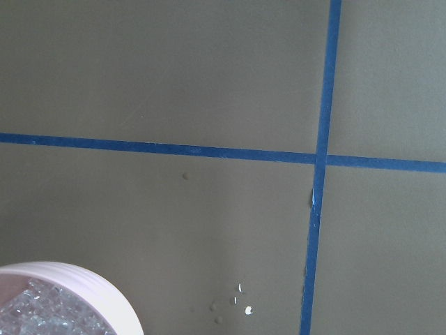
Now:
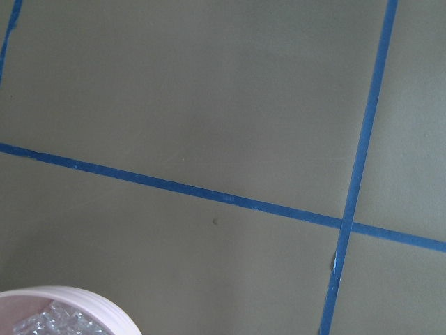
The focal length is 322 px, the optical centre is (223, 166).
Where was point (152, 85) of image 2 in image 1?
[95, 42]
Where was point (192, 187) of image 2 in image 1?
[156, 144]
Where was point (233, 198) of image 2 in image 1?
[199, 149]
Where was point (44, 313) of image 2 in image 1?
[26, 291]
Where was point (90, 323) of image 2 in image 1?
[73, 293]
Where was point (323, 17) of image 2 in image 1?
out of view
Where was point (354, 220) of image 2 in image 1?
[328, 153]
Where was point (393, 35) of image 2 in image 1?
out of view
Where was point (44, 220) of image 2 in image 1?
[13, 201]
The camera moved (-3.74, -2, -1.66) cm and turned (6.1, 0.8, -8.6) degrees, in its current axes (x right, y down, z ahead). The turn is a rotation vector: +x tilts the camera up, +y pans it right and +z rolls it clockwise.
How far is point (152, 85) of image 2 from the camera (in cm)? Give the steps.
Same point in image 1: (95, 42)
Lens distortion: small
Without the rotation = (95, 42) rotated by (-6.1, -0.8, 8.6) degrees = (112, 62)
Shift in x = 112 - 152 = -40 px
Pixels from centre = 112 - 223 = -111 px
Depth = (focal length * move right - pixels from centre * move ahead) / shift = (322 * (-3.74) - (-111) * (-1.66)) / (-40) = (-1204.28 - 184.26) / (-40) = -1388.54 / (-40) = 34.7 cm
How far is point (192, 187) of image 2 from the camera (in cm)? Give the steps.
Same point in image 1: (156, 144)
Lens distortion: small
Without the rotation = (156, 144) rotated by (-6.1, -0.8, 8.6) degrees = (153, 168)
Shift in x = 153 - 192 = -39 px
Pixels from centre = 153 - 223 = -70 px
Depth = (focal length * move right - pixels from centre * move ahead) / shift = (322 * (-3.74) - (-70) * (-1.66)) / (-39) = (-1204.28 - 116.2) / (-39) = -1320.48 / (-39) = 33.9 cm
